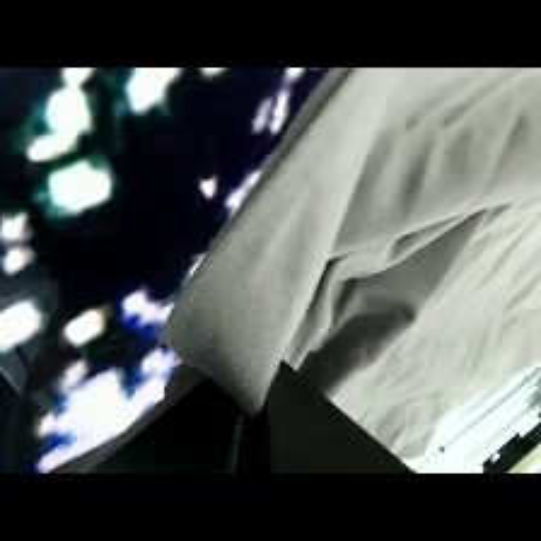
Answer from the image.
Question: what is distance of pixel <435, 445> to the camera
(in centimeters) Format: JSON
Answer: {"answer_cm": 52.3}

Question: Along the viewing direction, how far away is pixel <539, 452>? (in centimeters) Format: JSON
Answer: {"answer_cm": 87.2}

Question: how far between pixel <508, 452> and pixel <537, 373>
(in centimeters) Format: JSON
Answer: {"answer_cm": 30.9}

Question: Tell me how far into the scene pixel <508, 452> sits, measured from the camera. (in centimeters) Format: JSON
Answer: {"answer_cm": 82.2}

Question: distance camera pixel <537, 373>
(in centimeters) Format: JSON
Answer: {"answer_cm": 56.7}

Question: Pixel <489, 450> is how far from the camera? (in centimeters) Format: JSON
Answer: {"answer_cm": 66.8}

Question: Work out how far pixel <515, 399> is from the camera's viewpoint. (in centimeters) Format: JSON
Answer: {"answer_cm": 56.2}

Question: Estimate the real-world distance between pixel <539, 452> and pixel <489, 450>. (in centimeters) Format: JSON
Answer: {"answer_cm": 26.7}

